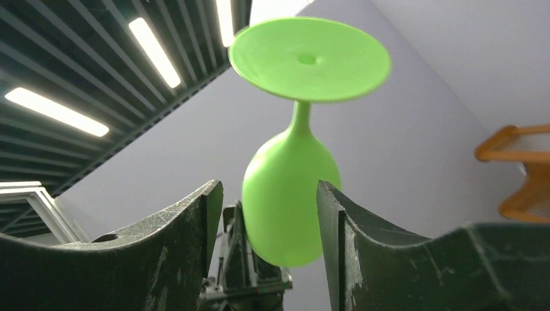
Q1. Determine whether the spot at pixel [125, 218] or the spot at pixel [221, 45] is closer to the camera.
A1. the spot at pixel [125, 218]

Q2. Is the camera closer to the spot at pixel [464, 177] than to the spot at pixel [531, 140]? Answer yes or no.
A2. no

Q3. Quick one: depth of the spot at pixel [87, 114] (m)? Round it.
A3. 2.56 m

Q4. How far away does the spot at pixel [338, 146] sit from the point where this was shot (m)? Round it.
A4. 0.75 m

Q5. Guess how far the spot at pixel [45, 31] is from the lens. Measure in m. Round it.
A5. 1.72 m

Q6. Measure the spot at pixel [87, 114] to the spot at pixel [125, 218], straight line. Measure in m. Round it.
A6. 2.35 m

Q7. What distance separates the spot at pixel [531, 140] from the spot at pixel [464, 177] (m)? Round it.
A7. 0.22 m

